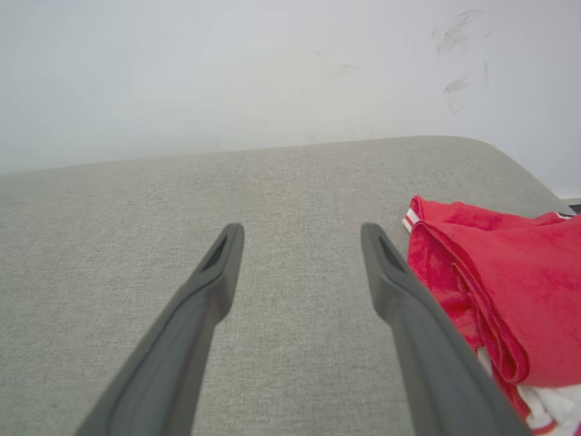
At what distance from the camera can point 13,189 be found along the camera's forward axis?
0.423 metres

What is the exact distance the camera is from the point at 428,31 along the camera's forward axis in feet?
1.611

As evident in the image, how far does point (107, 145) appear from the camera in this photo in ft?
2.063

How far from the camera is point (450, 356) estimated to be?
0.060 metres

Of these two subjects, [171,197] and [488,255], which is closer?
[488,255]

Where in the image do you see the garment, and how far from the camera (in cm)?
(548,315), 16.7 cm

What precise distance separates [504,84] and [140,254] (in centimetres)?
68.0

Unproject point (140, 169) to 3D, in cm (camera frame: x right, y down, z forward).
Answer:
(-21.6, -7.0, 42.8)

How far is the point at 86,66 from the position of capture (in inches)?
20.87

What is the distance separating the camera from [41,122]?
1.957ft

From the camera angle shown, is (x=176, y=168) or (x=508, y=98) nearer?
(x=176, y=168)

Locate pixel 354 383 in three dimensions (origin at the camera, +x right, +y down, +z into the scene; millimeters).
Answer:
(41, 105, 185)

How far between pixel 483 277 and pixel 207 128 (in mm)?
559

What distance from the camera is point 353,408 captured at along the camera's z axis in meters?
0.176

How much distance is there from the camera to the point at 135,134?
61.3 cm

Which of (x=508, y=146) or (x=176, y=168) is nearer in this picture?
(x=176, y=168)

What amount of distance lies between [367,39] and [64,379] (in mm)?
593

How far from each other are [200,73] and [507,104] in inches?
23.80
